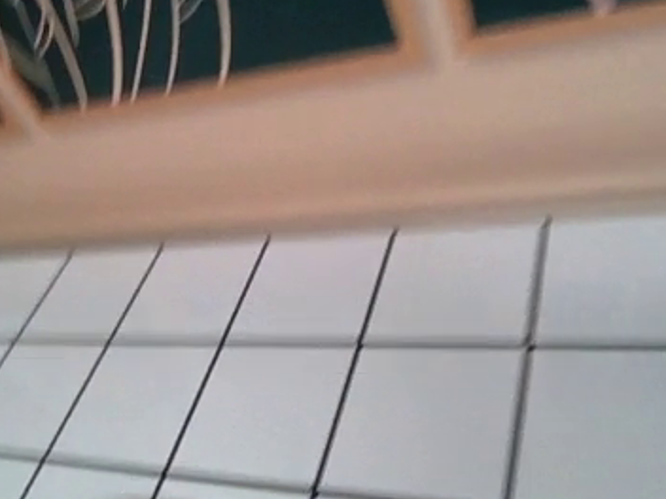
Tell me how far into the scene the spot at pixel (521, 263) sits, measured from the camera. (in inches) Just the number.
18.1
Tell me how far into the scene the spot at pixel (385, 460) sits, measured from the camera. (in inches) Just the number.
15.4
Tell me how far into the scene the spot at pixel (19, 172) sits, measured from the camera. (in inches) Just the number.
25.7
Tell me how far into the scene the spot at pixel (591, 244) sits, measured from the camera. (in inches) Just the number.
17.9
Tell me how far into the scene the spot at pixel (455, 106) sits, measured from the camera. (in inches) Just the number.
19.1
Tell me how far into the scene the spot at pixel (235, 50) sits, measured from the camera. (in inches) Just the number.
19.7
